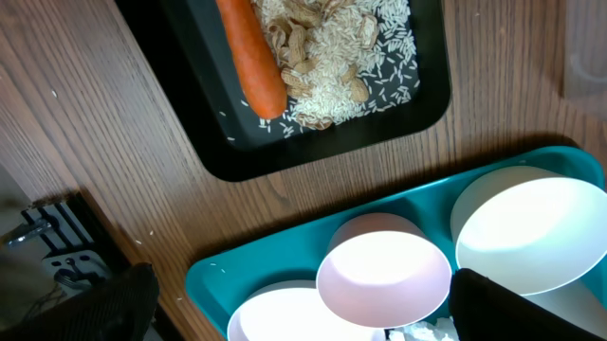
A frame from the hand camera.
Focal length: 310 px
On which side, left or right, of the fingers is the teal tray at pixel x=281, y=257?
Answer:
Left.
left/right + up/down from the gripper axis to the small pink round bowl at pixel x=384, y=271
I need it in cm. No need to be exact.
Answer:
8 cm right and 16 cm down.
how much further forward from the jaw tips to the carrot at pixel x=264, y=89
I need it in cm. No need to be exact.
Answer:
15 cm.
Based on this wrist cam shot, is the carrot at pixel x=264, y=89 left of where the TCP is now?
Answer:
Yep.
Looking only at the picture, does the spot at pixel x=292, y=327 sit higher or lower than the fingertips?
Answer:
Lower.
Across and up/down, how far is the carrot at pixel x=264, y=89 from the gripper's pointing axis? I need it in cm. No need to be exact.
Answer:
3 cm left and 3 cm up.
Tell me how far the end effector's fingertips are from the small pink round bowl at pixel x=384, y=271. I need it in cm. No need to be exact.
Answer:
25 cm.
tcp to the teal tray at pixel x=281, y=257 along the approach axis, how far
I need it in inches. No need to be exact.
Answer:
7 in.
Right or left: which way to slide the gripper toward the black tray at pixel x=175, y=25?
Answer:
Left.
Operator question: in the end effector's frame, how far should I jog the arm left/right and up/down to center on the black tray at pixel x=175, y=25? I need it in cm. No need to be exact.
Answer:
10 cm left and 7 cm up.
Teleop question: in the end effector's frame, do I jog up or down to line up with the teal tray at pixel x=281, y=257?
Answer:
Down.
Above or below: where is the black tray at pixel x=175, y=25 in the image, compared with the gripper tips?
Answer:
Above.
